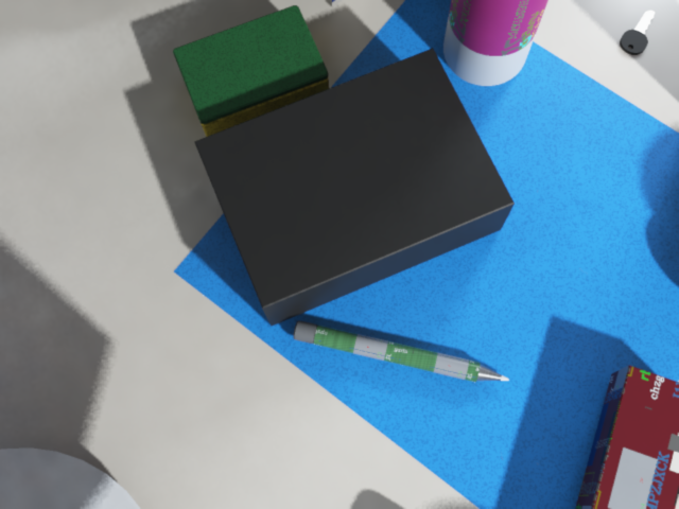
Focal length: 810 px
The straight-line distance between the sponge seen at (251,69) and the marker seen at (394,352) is 8.3 in.
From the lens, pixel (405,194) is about 19.5 in away.
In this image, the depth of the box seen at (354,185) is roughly 19.6 in.
